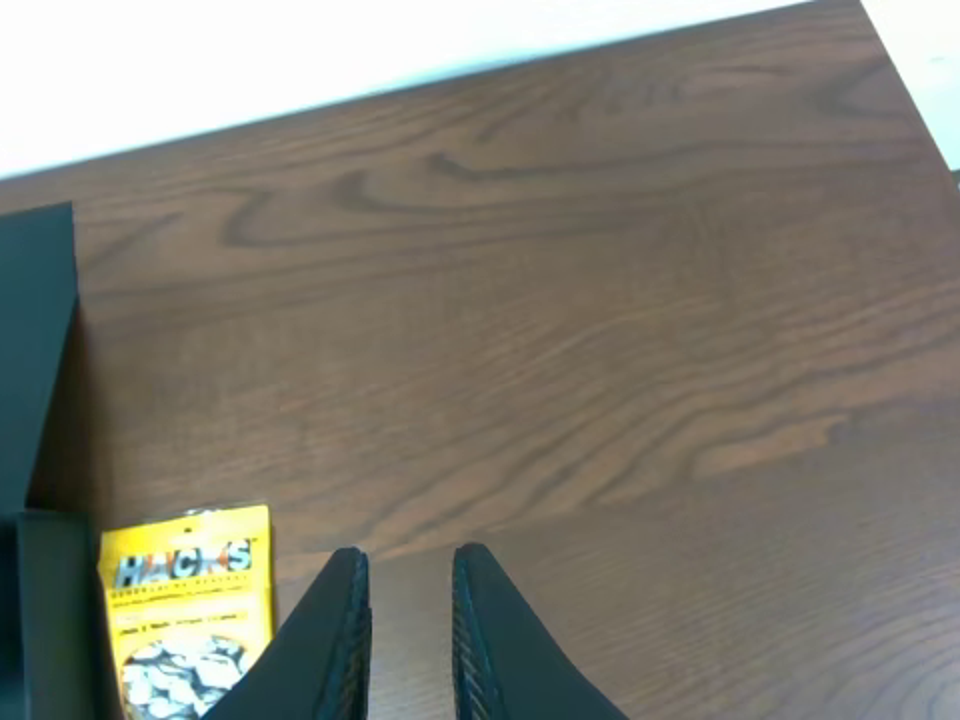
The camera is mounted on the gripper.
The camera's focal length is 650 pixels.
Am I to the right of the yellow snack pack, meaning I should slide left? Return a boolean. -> true
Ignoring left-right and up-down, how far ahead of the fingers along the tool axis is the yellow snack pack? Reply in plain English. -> 0.253 m or so.
